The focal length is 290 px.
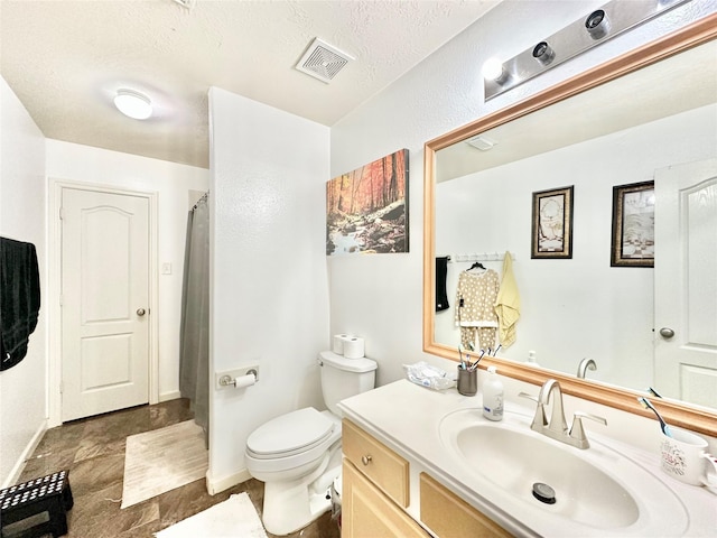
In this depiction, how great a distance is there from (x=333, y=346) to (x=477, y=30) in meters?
1.87

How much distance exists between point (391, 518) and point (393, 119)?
175cm

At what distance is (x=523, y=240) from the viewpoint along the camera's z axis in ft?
3.65

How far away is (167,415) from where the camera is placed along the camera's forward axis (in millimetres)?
2564

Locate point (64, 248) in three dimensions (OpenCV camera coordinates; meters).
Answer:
(-2.45, -0.17, 2.42)

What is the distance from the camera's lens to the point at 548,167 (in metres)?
1.05

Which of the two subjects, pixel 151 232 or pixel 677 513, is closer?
pixel 677 513

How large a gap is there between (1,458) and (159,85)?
2.26 meters

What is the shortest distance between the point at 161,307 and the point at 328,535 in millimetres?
2431

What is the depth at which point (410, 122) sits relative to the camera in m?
1.51

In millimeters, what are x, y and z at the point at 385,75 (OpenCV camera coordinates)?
(148, -1040, 1565)

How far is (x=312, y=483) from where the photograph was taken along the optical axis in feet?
5.17

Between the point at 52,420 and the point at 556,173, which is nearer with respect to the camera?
the point at 556,173

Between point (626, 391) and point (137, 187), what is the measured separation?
3.57 metres

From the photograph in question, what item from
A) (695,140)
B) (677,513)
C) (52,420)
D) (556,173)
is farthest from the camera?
(52,420)

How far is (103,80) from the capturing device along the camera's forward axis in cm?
161

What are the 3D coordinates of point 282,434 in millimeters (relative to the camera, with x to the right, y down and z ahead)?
(-383, 836, 1472)

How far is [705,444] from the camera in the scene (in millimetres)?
674

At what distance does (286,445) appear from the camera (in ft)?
4.54

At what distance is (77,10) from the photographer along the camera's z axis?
117 centimetres

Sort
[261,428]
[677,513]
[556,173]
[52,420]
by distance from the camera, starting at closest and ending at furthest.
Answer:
1. [677,513]
2. [556,173]
3. [261,428]
4. [52,420]

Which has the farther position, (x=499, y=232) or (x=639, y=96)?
(x=499, y=232)

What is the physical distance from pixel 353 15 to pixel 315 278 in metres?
1.44
